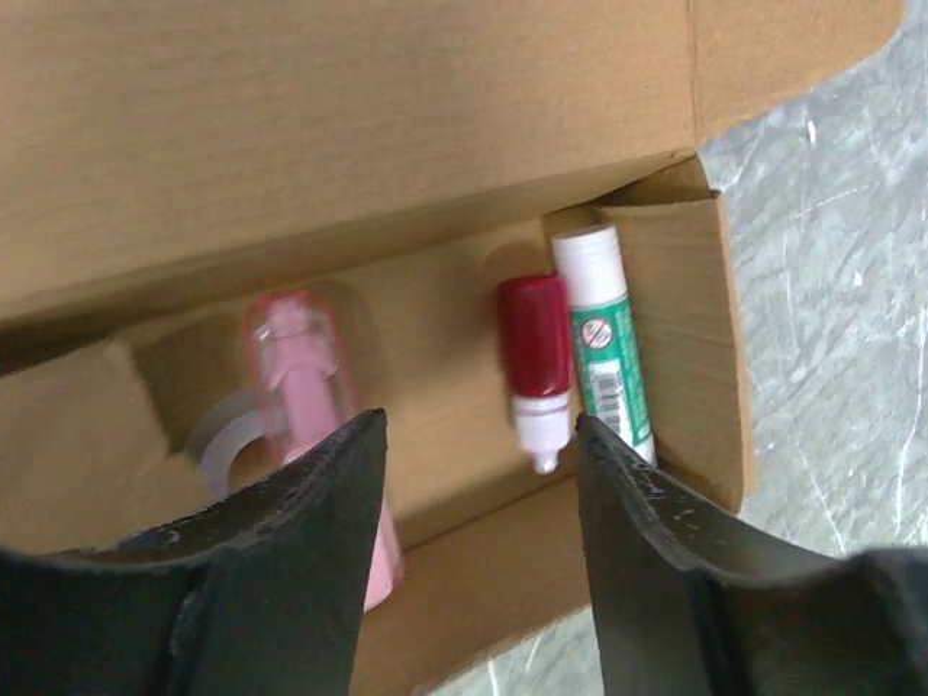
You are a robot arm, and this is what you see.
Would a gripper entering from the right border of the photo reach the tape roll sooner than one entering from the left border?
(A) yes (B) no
B
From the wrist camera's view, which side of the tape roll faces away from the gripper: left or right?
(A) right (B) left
B
